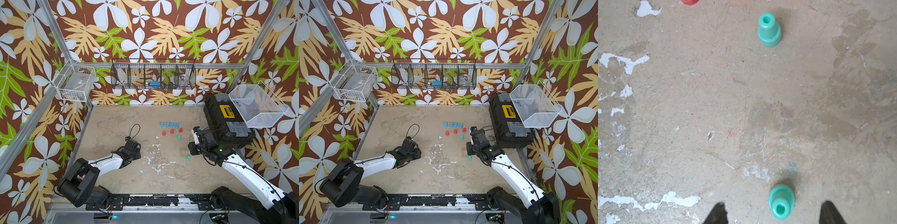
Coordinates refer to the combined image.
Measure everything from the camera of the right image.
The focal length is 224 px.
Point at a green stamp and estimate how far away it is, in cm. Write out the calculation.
Position in the image: (780, 202)
Endpoints: (768, 202), (794, 202)
Size in the image = 794 − 768 = 26 px
Actual size ≈ 2.4 cm
Distance from the camera = focal length × actual size / size in the image = 224 × 2.4 / 26 = 20.7 cm
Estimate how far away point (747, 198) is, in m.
0.23
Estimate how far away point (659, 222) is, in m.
0.23
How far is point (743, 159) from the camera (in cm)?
23.7
